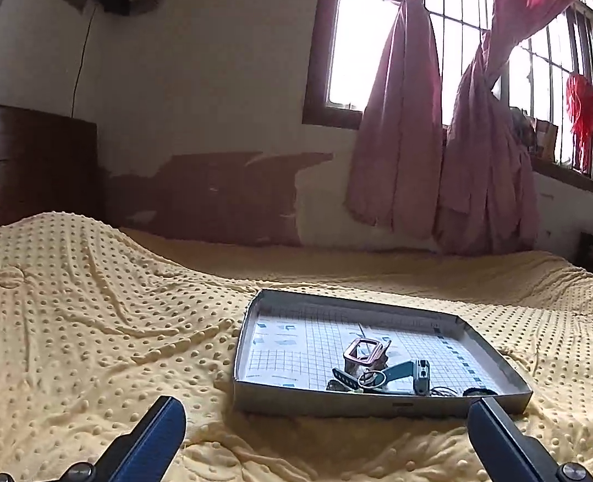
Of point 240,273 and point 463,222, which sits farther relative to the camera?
point 463,222

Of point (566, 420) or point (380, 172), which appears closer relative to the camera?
point (566, 420)

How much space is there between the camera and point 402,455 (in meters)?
0.25

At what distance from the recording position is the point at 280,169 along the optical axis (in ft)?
4.31

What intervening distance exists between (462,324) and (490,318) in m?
0.13

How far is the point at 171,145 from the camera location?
1.28 meters

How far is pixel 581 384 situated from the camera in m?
0.35

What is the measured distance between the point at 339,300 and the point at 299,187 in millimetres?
850

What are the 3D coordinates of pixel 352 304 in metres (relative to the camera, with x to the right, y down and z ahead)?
(0.090, 0.102, 0.533)

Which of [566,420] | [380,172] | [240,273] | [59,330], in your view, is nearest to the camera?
[566,420]

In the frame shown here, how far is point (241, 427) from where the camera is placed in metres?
0.28

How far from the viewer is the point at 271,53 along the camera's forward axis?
4.042 ft

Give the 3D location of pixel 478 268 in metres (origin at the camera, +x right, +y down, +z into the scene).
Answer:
(0.693, 0.085, 1.161)

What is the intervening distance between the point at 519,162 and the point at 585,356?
3.736 ft

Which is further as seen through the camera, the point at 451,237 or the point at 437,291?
the point at 451,237

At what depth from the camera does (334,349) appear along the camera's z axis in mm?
427

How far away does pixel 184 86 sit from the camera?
1.24 meters

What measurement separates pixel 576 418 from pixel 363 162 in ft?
3.71

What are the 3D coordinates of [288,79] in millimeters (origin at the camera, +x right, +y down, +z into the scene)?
(-43, -653, 1254)

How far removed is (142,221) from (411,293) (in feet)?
3.57

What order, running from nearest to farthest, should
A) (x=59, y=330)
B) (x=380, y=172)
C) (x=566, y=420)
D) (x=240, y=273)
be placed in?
1. (x=566, y=420)
2. (x=59, y=330)
3. (x=240, y=273)
4. (x=380, y=172)

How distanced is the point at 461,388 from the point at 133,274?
0.56 m

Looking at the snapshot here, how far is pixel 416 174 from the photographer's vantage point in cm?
123.6
